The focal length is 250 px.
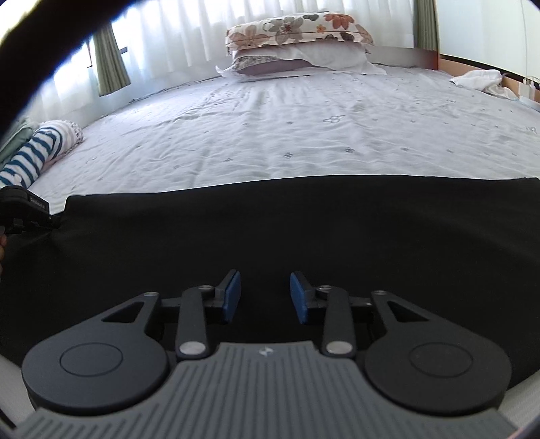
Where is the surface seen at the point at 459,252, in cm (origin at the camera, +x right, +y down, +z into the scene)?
(16.0, 2.7, 17.0)

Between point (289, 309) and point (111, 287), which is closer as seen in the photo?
point (289, 309)

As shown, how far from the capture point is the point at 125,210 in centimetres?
25.8

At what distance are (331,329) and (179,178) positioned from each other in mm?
332

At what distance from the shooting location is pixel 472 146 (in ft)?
1.080

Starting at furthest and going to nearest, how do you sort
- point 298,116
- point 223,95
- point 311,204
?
point 223,95 > point 298,116 > point 311,204

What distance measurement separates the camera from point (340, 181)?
9.82 inches

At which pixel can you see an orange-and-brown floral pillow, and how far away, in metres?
[297,28], 0.946 metres

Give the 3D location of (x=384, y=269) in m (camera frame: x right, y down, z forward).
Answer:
(0.086, 0.037, 0.174)

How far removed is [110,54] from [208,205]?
1859mm

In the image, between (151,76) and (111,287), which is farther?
(151,76)

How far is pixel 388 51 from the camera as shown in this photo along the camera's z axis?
1229 mm

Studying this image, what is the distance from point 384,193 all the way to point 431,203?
5.3 cm

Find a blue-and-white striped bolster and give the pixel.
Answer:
[34,152]

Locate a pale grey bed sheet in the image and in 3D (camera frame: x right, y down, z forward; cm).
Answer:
[303,134], at (5.9, -14.6, 41.9)

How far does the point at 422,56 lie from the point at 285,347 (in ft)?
6.131

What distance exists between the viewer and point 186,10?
116.9 centimetres

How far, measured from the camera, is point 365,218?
0.710ft

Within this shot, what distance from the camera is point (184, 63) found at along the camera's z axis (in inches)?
56.59

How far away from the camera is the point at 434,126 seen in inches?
16.21
